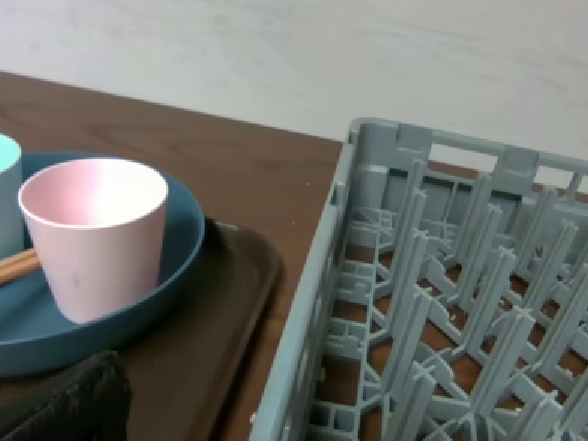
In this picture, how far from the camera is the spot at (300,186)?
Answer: Roughly 20.0 in.
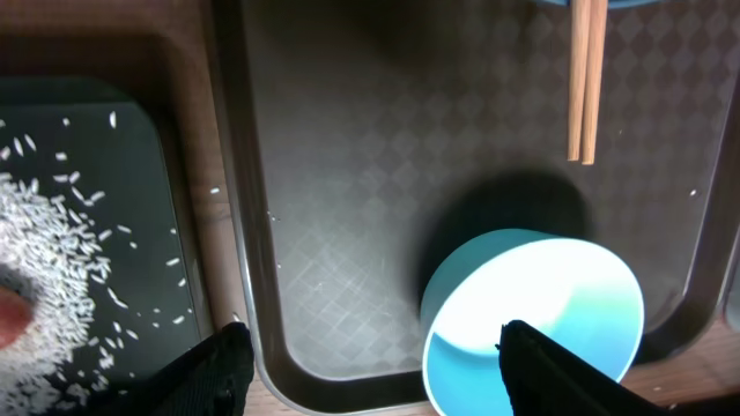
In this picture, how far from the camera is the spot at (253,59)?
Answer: Roughly 6.8 in.
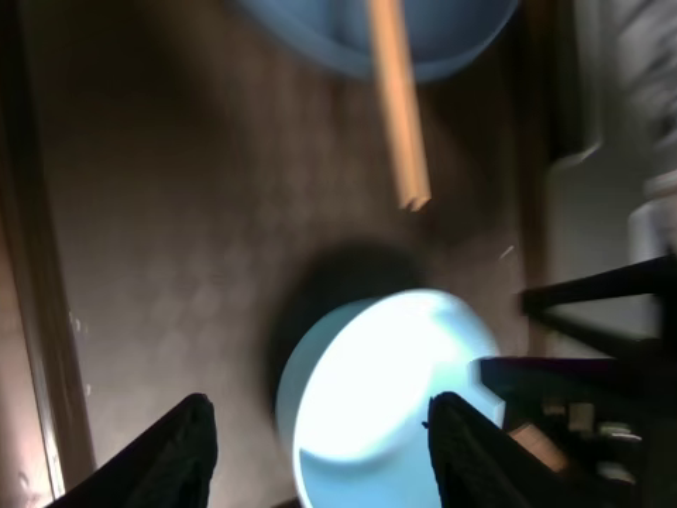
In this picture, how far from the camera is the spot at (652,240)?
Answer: Roughly 11.3 in.
